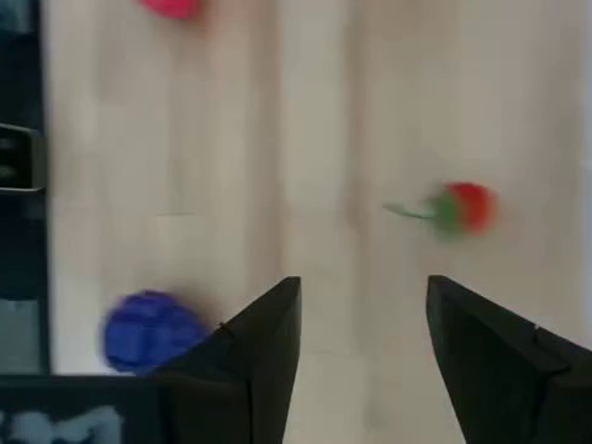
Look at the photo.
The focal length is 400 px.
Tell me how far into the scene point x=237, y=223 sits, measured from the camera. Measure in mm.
Roughly 242 millimeters
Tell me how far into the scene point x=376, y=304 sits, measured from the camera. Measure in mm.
Roughly 211 millimeters
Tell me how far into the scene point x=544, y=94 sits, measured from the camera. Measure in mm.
Roughly 179 millimeters
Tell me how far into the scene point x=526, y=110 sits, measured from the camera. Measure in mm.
Roughly 182 millimeters
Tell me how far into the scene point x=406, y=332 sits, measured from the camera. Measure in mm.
Roughly 205 millimeters
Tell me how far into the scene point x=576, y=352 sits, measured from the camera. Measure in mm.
Roughly 60 millimeters
